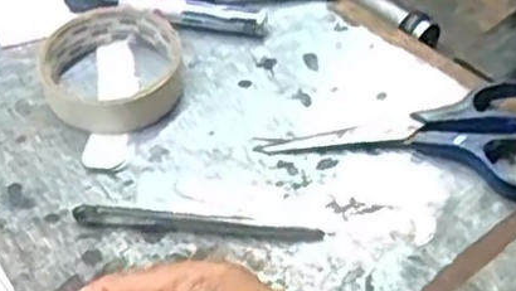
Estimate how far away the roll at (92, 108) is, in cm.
51.5
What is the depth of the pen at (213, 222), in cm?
45.1
